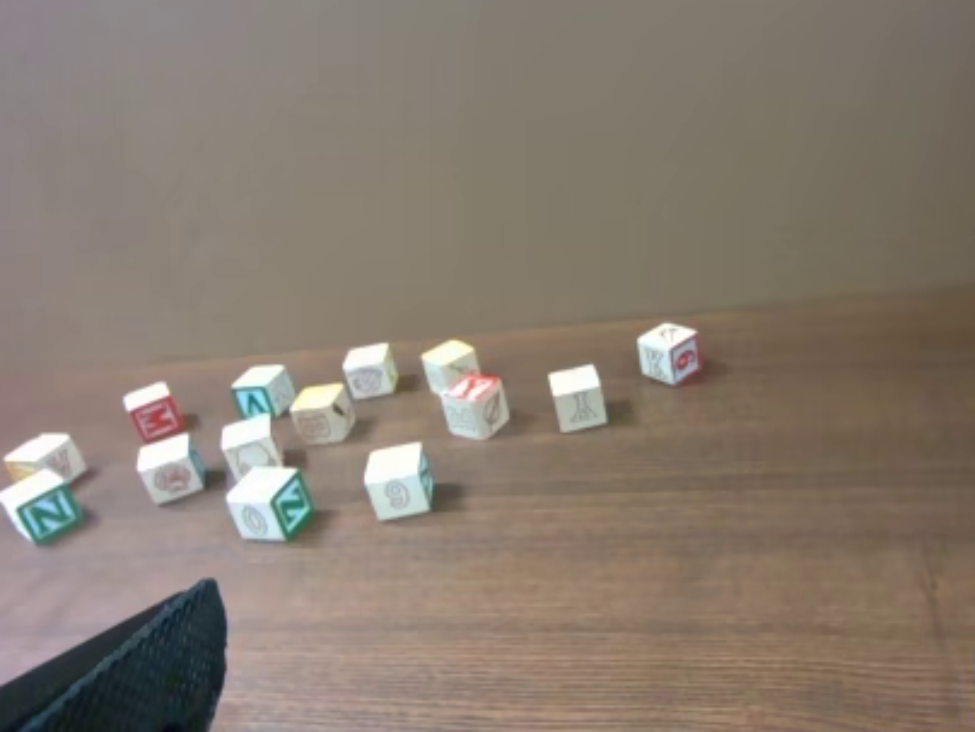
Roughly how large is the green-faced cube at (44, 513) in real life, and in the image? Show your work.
True size ~ 3.8 cm
Endpoints: (26, 480), (56, 535)
Apparent size = sqrt((56 - 26)**2 + (535 - 480)**2) = 63 px
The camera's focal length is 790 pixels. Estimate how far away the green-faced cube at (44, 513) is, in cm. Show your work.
Depth = focal length * true size / apparent size = 790 * 3.8 / 63 = 47.7 cm
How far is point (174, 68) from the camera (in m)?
0.598
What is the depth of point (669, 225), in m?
0.606
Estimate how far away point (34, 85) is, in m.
0.618
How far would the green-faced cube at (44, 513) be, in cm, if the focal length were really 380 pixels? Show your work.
Depth = focal length * true size / apparent size = 380 * 3.8 / 63 = 22.9 cm
